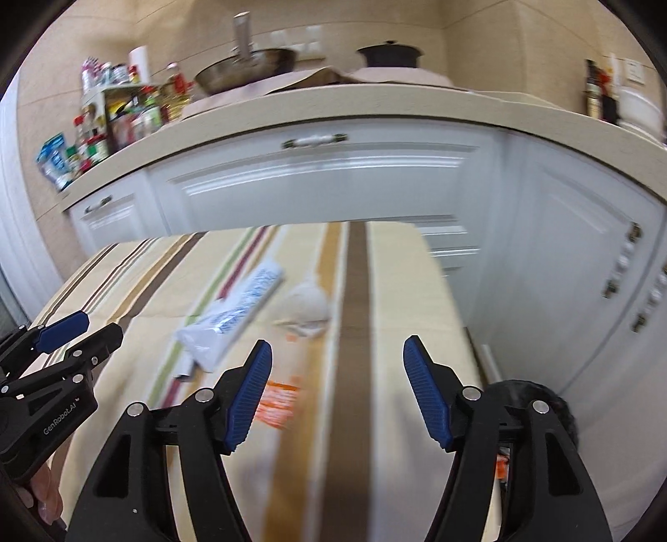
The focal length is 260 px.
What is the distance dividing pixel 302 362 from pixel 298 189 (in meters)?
0.387

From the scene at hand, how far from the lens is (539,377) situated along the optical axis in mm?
386

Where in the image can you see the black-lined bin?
[520,393]

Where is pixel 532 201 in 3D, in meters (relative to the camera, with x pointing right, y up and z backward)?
(0.395, 0.157, -0.386)

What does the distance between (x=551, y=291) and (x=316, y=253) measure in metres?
0.441

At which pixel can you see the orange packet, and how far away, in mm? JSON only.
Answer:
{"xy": [279, 396], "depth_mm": 160}

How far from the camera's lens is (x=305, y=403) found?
0.535ft

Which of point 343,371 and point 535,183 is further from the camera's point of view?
point 535,183

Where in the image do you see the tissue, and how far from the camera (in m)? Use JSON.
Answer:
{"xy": [308, 306], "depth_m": 0.201}

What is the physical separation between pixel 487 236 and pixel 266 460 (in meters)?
0.650

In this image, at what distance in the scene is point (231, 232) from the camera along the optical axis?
403 mm

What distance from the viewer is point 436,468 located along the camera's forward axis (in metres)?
0.115

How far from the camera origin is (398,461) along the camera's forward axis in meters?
0.123

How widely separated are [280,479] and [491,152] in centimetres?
63.1

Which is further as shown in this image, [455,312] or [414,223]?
[414,223]

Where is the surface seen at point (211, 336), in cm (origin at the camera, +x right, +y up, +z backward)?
(-10.5, -4.8, -19.4)

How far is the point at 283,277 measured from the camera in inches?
11.24

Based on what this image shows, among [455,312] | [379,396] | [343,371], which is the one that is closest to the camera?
[379,396]

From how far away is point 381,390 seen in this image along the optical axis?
166mm

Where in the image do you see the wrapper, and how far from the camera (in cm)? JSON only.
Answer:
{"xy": [233, 313], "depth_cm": 21.4}

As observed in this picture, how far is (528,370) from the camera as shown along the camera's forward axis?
16.93 inches
